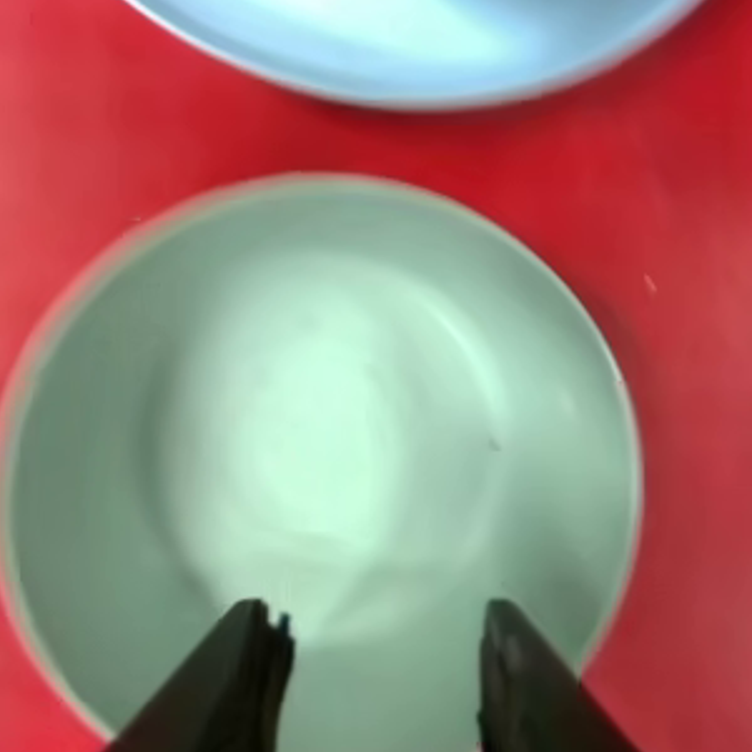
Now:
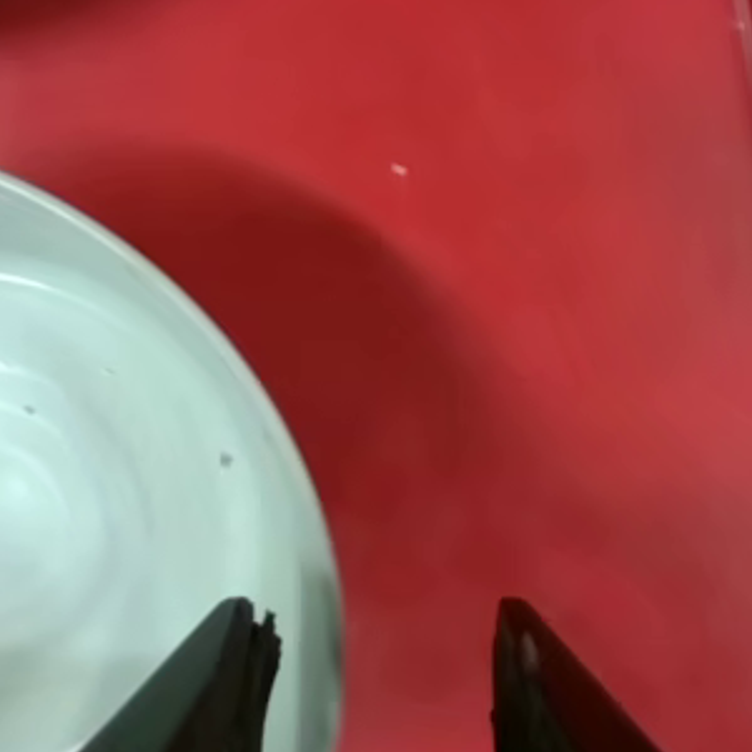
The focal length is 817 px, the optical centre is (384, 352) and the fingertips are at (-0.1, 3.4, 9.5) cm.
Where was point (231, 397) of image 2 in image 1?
[517, 407]
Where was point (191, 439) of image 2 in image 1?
[478, 426]
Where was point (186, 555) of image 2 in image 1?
[445, 504]
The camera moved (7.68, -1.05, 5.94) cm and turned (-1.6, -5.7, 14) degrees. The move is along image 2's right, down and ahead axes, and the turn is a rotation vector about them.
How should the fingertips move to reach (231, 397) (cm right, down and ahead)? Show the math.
In image 1: (517, 407)
Lens distortion: small
Without the rotation = (517, 407) rotated by (1.6, 5.7, -14) degrees = (608, 341)
Shift in x = 608 − 231 = 377 px
Pixels from centre = 608 − 384 = 224 px
Depth = (focal length × move right − pixels from centre × move ahead) ÷ shift = (817 × 7.68 − 224 × 5.94) ÷ 377 = (6274.56 − 1330.56) ÷ 377 = 4944 ÷ 377 = 13.1 cm
Right of the camera = (x − centre x) × depth ÷ focal length = (231 − 384) × 13.1 ÷ 817 = -2.5 cm
Down from the camera = (y − centre y) × depth ÷ focal length = (397 − 352) × 13.1 ÷ 817 = 0.7 cm
Offset = (right, down, depth) − fingertips = (-2.5, 0.7, 13.1) − (-0.1, 3.4, 9.5) = (-2.4, -2.7, 3.6) cm
Would the fingertips close on that exact spot? no
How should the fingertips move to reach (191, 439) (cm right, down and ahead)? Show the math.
In image 1: (478, 426)
Lens distortion: small
Without the rotation = (478, 426) rotated by (1.6, 5.7, -14) degrees = (573, 369)
Shift in x = 573 − 191 = 382 px
Pixels from centre = 573 − 384 = 189 px
Depth = (focal length × move right − pixels from centre × move ahead) ÷ shift = (817 × 7.68 − 189 × 5.94) ÷ 382 = (6274.56 − 1122.66) ÷ 382 = 5151.9 ÷ 382 = 13.5 cm
Right of the camera = (x − centre x) × depth ÷ focal length = (191 − 384) × 13.5 ÷ 817 = -3.2 cm
Down from the camera = (y − centre y) × depth ÷ focal length = (439 − 352) × 13.5 ÷ 817 = 1.4 cm
Offset = (right, down, depth) − fingertips = (-3.2, 1.4, 13.5) − (-0.1, 3.4, 9.5) = (-3.1, -2.0, 4.0) cm
Would the fingertips close on that exact spot? no
